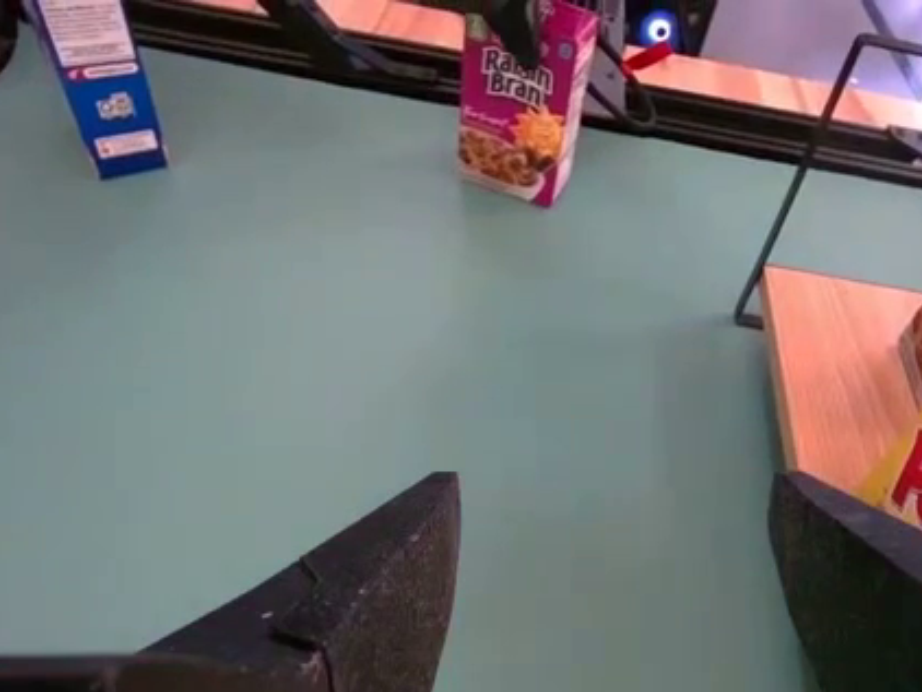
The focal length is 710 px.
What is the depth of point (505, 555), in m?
0.323
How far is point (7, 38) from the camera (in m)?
0.511
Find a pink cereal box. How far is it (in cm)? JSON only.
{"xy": [518, 105], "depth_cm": 44.8}
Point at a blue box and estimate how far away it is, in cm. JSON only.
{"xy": [77, 53], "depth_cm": 38.7}
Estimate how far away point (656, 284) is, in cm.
46.3
